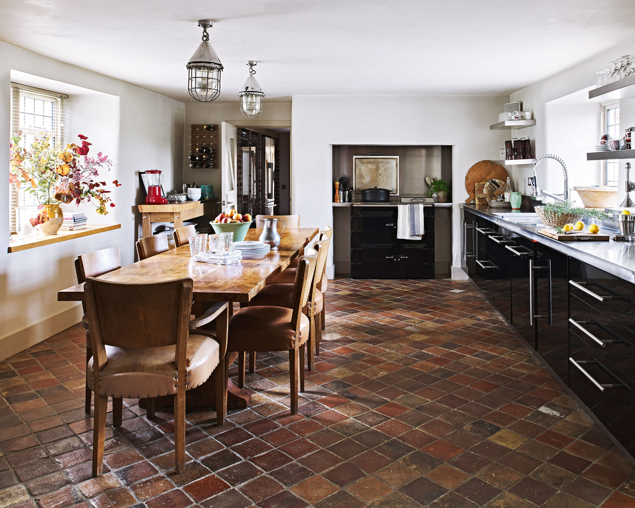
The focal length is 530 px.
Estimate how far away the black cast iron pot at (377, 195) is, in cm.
720.7
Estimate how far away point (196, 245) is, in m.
3.414
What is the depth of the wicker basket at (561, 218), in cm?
363.9
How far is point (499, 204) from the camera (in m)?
6.340
